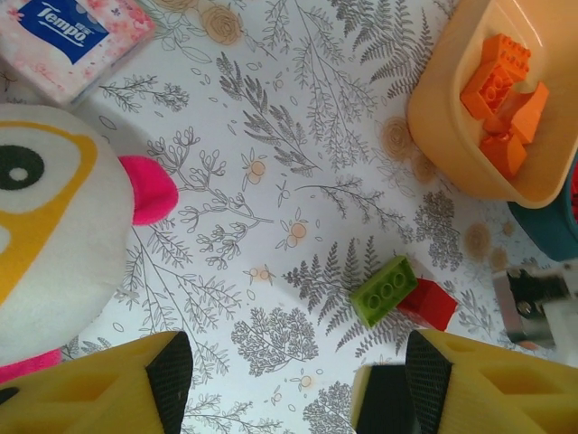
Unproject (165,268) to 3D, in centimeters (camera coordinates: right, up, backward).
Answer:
(-8.5, -3.4, -23.5)

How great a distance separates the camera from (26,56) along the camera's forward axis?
0.177 meters

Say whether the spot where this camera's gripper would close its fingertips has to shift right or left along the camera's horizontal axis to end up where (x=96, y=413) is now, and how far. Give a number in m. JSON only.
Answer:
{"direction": "left", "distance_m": 0.033}

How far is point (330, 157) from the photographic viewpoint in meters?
0.289

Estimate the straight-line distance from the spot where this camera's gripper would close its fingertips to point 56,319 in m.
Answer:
0.116

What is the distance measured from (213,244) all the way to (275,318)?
0.247 ft

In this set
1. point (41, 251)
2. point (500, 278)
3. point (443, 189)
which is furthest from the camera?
point (443, 189)

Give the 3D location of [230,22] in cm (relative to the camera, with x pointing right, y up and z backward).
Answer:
(-4.4, 14.1, -25.1)

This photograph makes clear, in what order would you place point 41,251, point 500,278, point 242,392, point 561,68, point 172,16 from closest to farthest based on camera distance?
point 41,251 → point 500,278 → point 172,16 → point 242,392 → point 561,68

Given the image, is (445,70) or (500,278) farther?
(445,70)

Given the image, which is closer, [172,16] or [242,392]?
[172,16]

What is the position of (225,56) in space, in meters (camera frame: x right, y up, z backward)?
(-0.048, 0.115, -0.250)

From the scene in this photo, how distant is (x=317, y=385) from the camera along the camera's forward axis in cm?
28.7

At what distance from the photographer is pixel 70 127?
0.538 ft

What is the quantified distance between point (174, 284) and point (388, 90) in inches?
9.55

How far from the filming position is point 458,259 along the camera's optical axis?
35.7cm

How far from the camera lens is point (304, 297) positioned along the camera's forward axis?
28.1 cm

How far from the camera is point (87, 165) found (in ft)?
0.518

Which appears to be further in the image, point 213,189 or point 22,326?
point 213,189

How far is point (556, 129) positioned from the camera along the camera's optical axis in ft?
1.158

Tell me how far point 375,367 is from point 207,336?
0.393ft

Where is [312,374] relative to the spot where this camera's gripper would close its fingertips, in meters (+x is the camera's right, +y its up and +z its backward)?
(0.015, -0.093, -0.191)

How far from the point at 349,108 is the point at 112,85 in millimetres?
180

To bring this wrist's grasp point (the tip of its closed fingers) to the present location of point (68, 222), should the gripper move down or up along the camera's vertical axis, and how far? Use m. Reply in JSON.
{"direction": "up", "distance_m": 0.032}

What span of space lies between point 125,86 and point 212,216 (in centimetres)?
10.0

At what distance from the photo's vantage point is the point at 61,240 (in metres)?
0.141

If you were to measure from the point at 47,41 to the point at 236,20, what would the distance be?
0.406 feet
